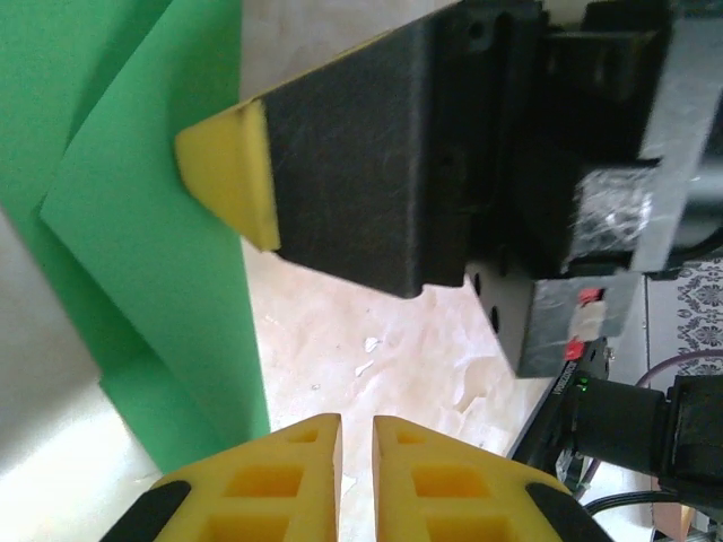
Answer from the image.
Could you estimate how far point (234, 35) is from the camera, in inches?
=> 5.0 in
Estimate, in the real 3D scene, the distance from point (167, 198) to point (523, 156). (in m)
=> 0.088 m
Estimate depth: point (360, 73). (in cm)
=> 8.3 cm
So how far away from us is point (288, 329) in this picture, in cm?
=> 15.1 cm
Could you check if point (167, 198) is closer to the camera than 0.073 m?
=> no
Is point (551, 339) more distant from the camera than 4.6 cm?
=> yes
